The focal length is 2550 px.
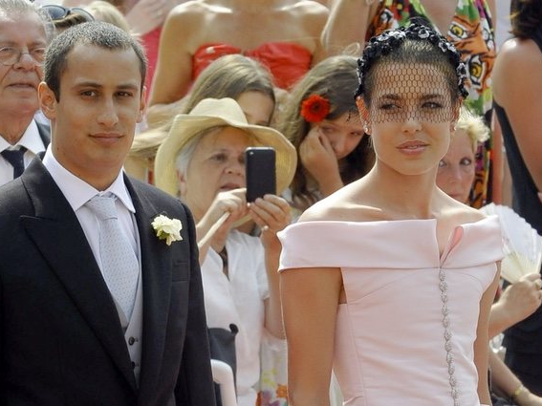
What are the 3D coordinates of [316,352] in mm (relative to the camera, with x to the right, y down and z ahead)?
(127, 415, 7048)

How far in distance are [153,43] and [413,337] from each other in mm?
7727

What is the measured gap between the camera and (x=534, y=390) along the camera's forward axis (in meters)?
11.2

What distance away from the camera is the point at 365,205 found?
7260 millimetres

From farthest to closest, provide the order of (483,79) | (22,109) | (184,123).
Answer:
(483,79) > (184,123) > (22,109)

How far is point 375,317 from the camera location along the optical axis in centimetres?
705

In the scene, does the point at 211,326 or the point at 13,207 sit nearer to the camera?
the point at 13,207

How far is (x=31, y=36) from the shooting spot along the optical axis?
8964mm

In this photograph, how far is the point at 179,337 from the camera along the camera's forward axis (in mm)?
6979

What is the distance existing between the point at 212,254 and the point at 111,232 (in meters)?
2.99

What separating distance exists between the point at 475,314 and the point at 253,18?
225 inches

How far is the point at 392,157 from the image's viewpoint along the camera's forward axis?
7186 mm

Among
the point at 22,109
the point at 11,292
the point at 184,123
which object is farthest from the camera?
the point at 184,123

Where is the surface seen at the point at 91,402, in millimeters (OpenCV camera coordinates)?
(-464, 515, 6579)

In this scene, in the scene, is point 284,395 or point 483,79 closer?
point 284,395

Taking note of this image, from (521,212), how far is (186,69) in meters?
2.14

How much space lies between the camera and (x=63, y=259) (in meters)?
6.62

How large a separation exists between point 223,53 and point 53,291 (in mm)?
6181

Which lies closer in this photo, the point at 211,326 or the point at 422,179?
the point at 422,179

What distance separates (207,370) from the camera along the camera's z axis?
7331 millimetres

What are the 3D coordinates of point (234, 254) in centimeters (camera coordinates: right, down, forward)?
(-14, 21, 1016)

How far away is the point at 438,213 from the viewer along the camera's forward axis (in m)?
7.47

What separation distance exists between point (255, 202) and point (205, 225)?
51 centimetres
